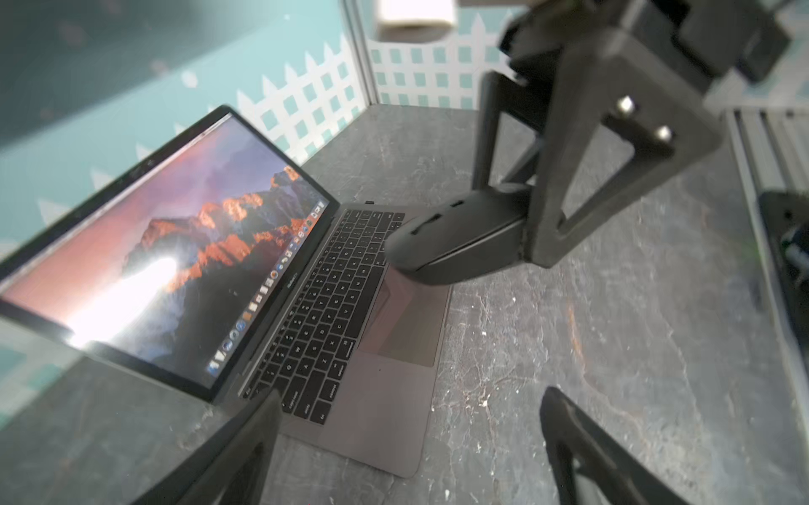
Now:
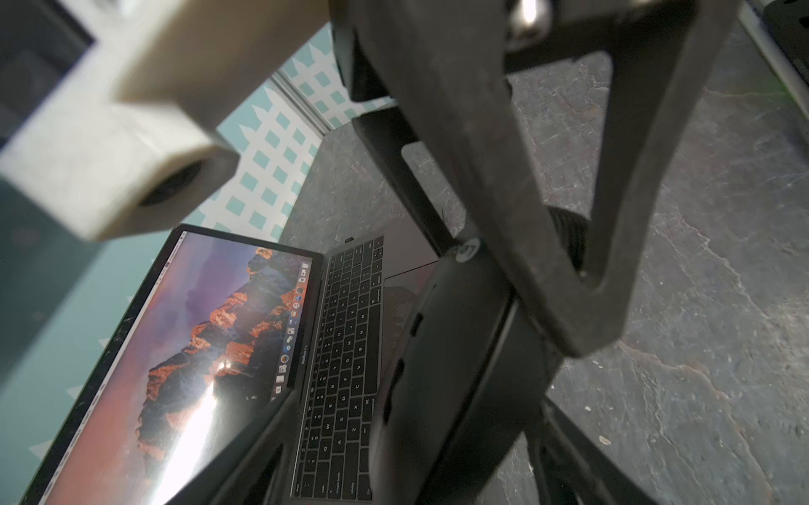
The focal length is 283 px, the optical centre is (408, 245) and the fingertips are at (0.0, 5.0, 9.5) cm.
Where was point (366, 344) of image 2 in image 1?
[360, 295]
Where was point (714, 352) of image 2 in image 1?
[651, 410]
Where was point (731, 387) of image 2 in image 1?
[655, 440]
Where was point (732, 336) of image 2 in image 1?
[667, 404]
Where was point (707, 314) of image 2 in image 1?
[654, 383]
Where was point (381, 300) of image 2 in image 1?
[386, 266]
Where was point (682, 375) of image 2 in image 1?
[622, 419]
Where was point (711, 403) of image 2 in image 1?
[637, 445]
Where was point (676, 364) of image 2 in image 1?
[621, 410]
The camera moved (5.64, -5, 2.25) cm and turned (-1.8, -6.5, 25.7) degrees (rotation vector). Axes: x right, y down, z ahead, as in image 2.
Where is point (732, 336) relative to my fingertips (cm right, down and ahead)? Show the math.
In image 1: (667, 404)
Lens distortion: small, but non-square pixels can throw off triangulation
Depth by eye: about 18.6 cm
Right of the camera: about 21.4 cm
Down from the camera: about 5.7 cm
From the fingertips = (right, down, depth) - fingertips = (21.4, 5.7, 18.6) - (0.0, 5.0, 9.5) = (21.4, 0.7, 9.1) cm
Between the fingers? no
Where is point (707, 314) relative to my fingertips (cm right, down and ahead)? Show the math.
In image 1: (654, 383)
Lens distortion: small, but non-square pixels can throw off triangulation
Depth by eye: about 19.7 cm
Right of the camera: about 20.9 cm
Down from the camera: about 4.6 cm
From the fingertips = (right, down, depth) - fingertips = (20.9, 4.6, 19.7) - (0.0, 5.0, 9.5) = (20.9, -0.4, 10.2) cm
Between the fingers? no
